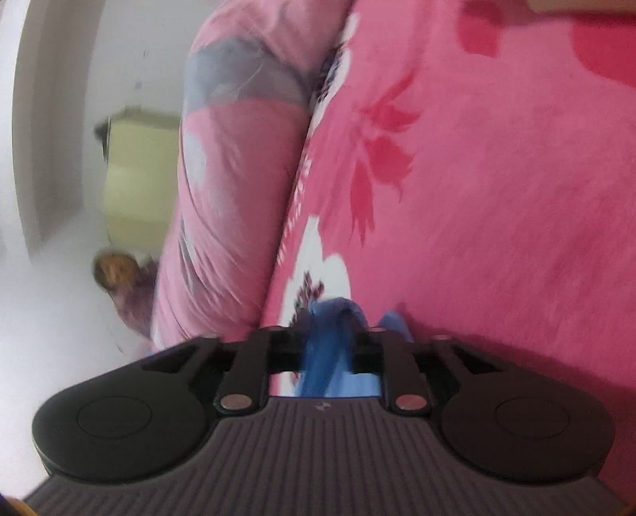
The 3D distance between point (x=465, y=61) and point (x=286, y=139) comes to 37.0 cm.
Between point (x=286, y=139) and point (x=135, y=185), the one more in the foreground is point (x=286, y=139).
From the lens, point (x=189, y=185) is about 47.7 cm away.
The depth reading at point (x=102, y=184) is 220.1 cm.
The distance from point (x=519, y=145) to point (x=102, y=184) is 306.2 cm.
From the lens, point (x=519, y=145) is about 9.6 cm away.
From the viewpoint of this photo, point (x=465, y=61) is 13.0 cm away.
